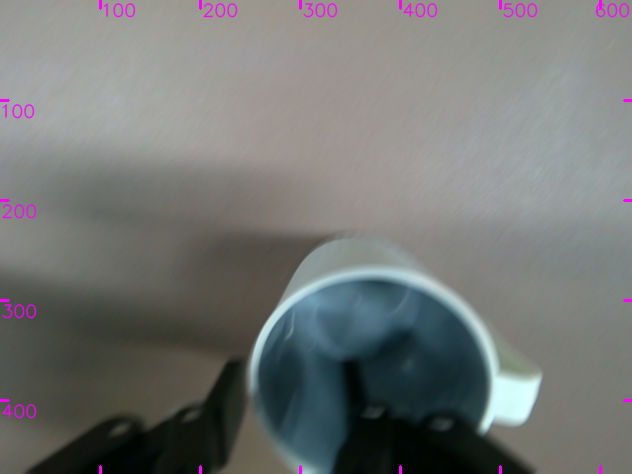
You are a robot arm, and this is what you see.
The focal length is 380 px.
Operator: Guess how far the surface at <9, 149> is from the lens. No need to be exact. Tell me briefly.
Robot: It's roughly 8 inches from the lens.
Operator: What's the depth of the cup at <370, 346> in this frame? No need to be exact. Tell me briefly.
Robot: It's 8 inches away.
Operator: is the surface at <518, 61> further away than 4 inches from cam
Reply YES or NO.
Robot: YES
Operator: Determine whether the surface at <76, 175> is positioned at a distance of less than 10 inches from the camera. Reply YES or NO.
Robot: YES
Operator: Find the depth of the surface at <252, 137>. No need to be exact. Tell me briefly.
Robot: It's about 8 inches away.
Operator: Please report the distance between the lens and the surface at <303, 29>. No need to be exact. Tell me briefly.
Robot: The depth is 8 inches.
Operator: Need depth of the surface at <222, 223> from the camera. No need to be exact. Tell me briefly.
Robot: Maybe 8 inches.
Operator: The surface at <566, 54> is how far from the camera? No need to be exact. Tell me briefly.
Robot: Estimated at 8 inches.
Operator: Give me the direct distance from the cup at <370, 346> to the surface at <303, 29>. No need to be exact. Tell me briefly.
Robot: Roughly 7 inches.
